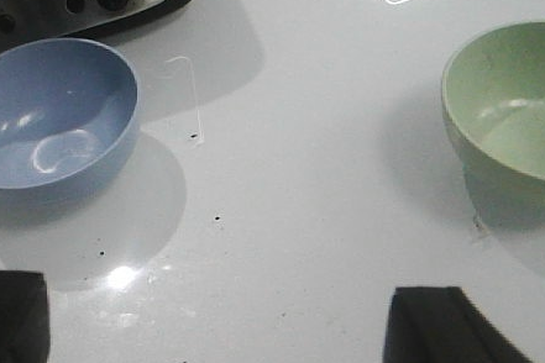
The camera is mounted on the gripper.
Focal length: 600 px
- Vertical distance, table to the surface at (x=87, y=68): 3.8 cm
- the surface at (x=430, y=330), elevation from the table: 24.3 cm
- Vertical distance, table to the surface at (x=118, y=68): 4.9 cm
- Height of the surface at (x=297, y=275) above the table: 0.0 cm
